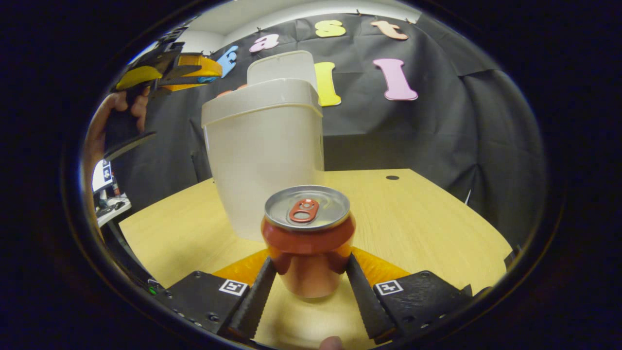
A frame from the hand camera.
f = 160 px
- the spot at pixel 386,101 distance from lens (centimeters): 55.8
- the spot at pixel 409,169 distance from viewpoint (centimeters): 64.1
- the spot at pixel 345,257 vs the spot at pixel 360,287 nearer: spot at pixel 360,287
